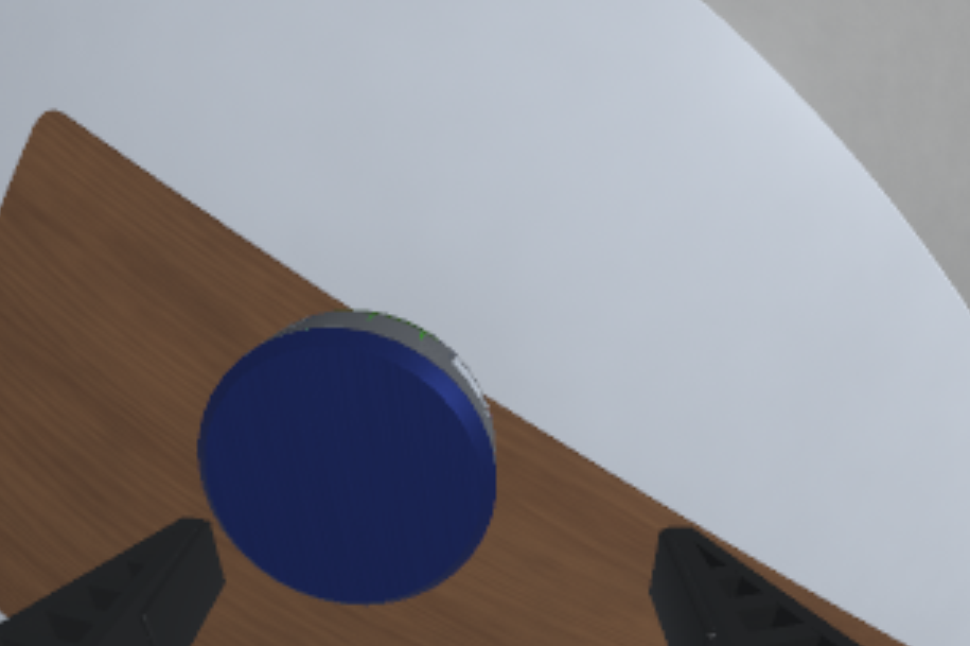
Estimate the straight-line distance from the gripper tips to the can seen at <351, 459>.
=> About 50 millimetres
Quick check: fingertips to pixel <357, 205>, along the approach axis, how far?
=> About 86 millimetres
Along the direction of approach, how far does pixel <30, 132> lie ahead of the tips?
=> About 87 millimetres
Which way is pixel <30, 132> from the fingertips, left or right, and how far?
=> Left 153 millimetres
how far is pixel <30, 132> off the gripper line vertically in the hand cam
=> Up 96 millimetres
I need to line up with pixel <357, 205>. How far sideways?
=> Left 27 millimetres
